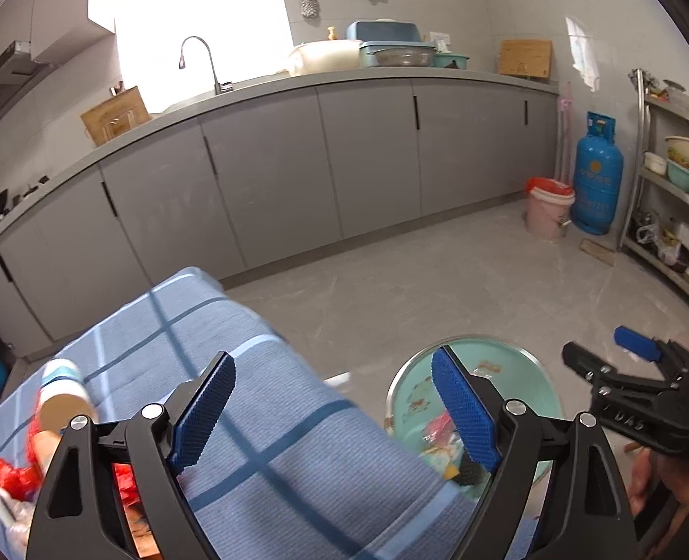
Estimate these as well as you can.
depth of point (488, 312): 88.7 cm.
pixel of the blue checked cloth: (261, 417)
